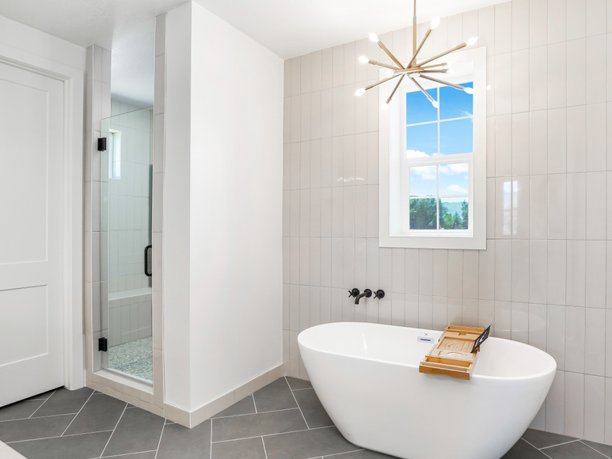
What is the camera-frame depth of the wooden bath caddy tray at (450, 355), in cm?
197.1
